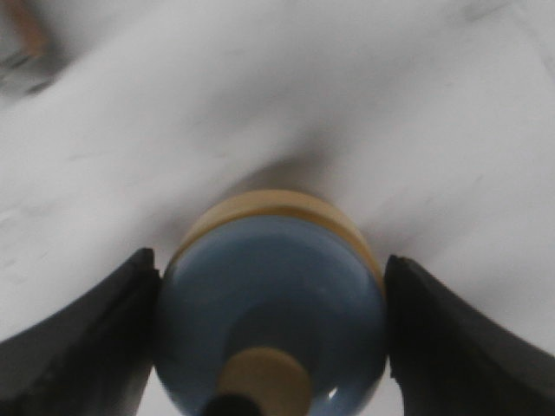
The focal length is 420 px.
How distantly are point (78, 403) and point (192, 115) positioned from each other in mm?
102

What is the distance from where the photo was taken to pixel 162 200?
0.509 feet

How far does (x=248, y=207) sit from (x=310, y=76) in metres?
0.063

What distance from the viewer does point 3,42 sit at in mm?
113

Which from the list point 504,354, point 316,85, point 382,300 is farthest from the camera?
point 316,85

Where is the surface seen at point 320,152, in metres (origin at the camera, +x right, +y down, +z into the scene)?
(0.015, -0.013, 0.153)

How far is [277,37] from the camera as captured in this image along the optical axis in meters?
0.151

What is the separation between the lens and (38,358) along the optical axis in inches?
2.65

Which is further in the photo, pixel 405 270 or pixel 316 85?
pixel 316 85

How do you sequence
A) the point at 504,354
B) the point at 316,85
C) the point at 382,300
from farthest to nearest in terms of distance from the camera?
the point at 316,85
the point at 382,300
the point at 504,354

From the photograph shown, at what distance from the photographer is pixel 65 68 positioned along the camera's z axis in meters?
0.152

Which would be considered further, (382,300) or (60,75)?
(60,75)

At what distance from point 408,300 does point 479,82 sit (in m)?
0.092

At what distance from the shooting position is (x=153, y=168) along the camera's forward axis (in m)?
0.154

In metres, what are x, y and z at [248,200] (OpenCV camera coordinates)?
(-0.009, 0.003, 0.124)

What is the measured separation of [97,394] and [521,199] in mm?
146

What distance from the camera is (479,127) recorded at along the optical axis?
153mm

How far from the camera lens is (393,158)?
153 mm

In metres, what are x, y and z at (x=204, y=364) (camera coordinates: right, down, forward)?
(-0.015, 0.036, 0.089)

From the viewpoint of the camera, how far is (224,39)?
152mm

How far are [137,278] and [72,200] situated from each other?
0.072m

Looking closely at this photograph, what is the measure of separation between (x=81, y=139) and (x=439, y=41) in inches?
5.21

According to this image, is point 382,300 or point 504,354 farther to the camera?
point 382,300
